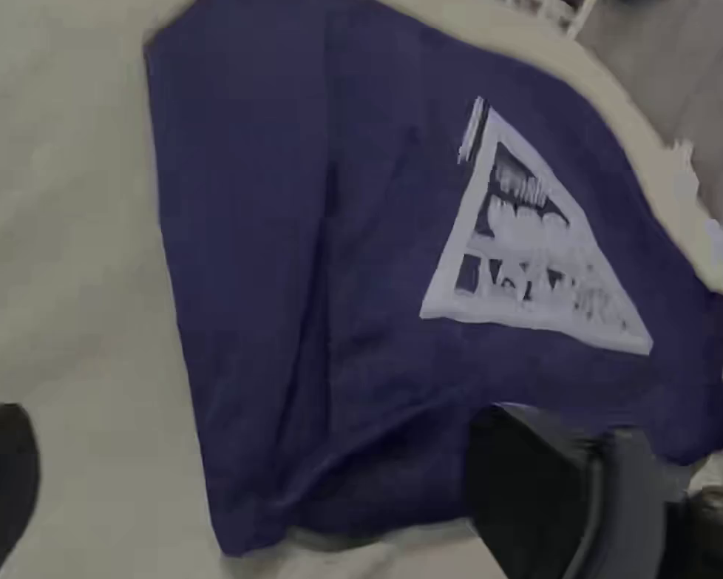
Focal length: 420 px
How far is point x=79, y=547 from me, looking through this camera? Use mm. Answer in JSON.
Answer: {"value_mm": 117}
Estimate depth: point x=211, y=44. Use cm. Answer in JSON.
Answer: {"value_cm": 27.5}
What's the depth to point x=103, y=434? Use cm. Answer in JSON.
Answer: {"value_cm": 14.1}
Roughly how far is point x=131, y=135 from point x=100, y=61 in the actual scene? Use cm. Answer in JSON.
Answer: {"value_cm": 8.8}
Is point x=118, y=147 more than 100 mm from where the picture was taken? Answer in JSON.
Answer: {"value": true}
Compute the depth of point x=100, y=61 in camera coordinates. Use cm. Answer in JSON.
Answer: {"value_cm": 22.5}
